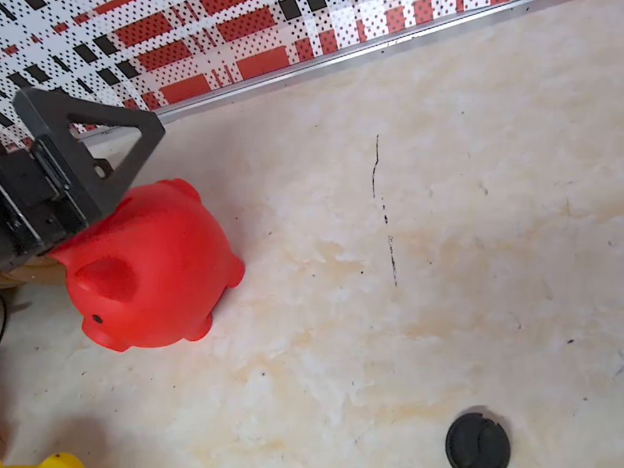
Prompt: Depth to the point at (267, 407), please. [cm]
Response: 30.2

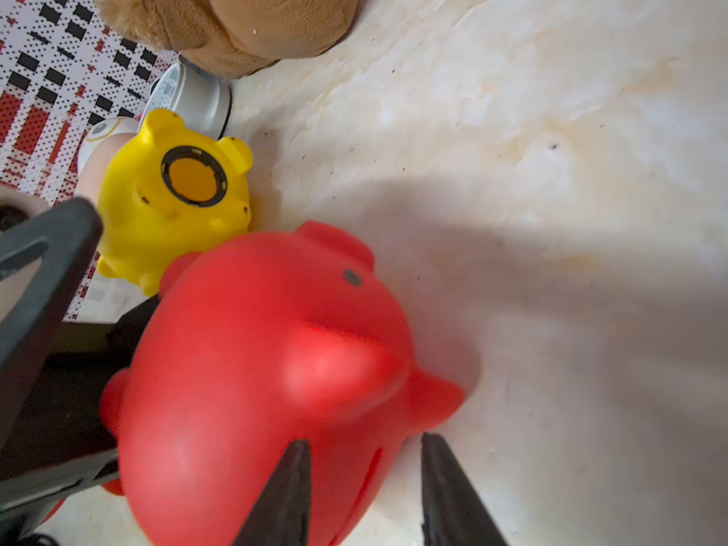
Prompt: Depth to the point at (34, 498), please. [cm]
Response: 14.3

